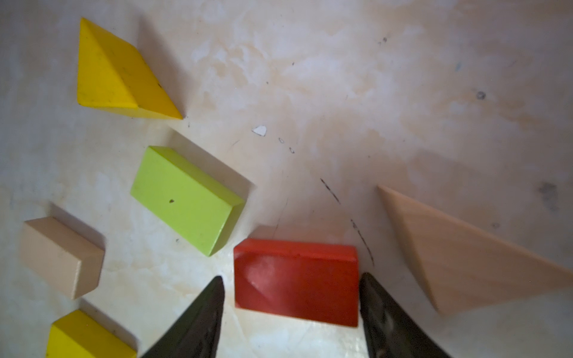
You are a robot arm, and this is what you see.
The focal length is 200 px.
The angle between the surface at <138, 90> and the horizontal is 89°.
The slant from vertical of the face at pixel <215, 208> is 88°.
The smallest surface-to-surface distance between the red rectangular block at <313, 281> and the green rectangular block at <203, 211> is 1 cm.
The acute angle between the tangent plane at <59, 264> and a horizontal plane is 1°.
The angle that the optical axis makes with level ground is 75°.
